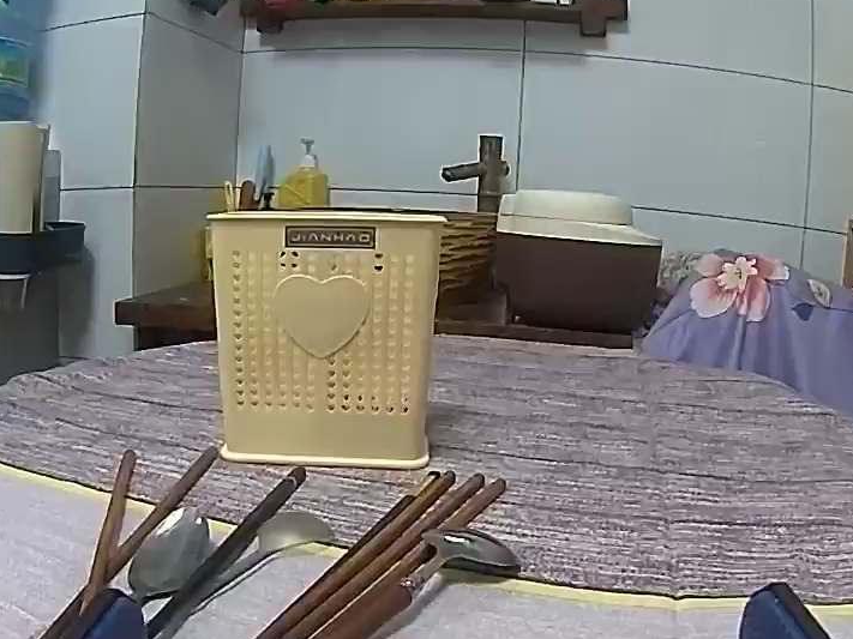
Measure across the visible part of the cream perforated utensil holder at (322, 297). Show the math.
Real size ≈ 13.0 cm
Opposite edges: (219, 332), (431, 341)
Size in the image = sqrt((431 - 219)^2 + (341 - 332)^2) = 212 px
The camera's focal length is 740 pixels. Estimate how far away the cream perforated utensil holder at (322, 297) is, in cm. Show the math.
Distance = focal length * real size / size in the image = 740 * 13.0 / 212 = 45.4 cm
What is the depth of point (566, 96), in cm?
136.5
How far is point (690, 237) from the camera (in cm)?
139.2
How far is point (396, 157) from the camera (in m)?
1.442
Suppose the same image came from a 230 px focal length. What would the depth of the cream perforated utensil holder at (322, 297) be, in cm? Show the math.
Distance = focal length * real size / size in the image = 230 * 13.0 / 212 = 14.1 cm
